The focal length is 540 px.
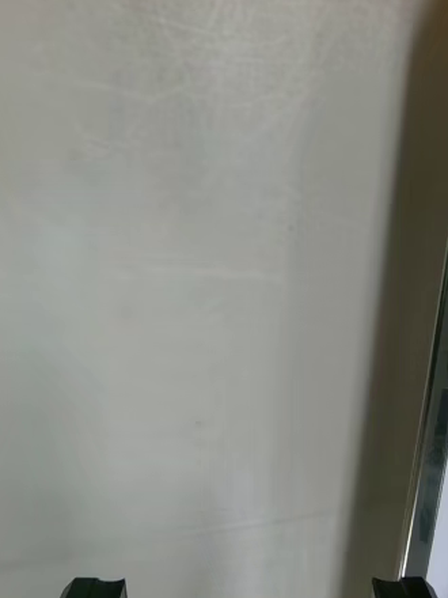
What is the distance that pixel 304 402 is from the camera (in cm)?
18.9

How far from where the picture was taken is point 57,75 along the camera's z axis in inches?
5.93

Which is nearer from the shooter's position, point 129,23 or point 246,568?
point 129,23

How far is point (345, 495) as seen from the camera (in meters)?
0.202

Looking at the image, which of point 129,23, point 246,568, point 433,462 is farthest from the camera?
point 246,568

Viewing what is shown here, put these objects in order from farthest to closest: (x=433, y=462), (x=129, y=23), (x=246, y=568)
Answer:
1. (x=246, y=568)
2. (x=433, y=462)
3. (x=129, y=23)

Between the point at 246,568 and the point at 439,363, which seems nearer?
the point at 439,363

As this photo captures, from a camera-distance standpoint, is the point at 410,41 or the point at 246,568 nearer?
the point at 410,41

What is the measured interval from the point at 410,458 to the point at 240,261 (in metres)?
0.106

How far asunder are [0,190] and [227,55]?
76mm

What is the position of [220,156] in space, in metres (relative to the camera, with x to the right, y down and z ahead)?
(-0.001, -0.043, 0.166)

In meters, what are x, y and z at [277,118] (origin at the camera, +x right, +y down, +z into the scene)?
(0.017, -0.055, 0.167)

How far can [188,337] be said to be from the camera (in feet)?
0.574

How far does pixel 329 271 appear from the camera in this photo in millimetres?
181

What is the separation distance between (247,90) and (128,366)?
0.092 metres

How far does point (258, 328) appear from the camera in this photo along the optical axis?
0.589 ft

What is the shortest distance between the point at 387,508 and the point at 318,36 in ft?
0.568

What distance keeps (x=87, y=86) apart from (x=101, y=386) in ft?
0.289

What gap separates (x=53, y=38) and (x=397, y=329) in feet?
0.463

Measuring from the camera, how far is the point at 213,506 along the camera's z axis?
0.623ft

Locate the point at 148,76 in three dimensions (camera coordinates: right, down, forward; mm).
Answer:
(-21, -63, 157)

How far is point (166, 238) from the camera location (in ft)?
0.548

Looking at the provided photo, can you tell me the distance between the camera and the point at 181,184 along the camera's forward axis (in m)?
0.165
